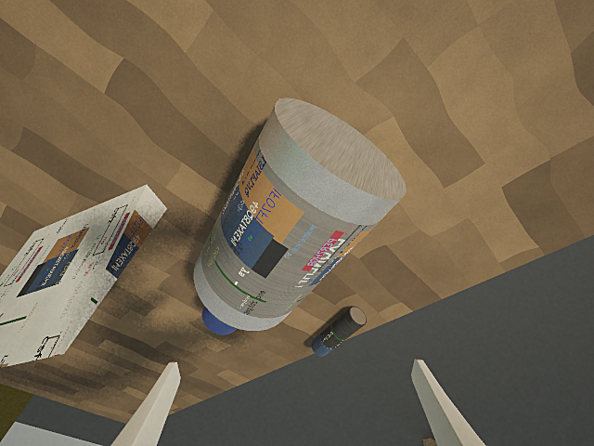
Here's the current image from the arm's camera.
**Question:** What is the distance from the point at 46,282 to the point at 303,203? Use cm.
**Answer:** 16.1

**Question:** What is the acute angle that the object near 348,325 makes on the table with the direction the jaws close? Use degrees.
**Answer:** 61

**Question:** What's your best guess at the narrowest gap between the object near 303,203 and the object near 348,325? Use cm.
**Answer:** 7.0

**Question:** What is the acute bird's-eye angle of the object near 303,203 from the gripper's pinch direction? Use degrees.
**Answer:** 60

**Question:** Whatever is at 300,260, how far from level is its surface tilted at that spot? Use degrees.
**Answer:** 8

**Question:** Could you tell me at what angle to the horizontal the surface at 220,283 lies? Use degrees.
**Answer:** 34

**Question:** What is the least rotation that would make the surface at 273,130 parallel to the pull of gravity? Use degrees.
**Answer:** 24

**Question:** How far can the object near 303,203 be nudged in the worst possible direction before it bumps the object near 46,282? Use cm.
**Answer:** 3.3

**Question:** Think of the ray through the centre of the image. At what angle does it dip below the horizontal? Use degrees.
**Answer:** 52

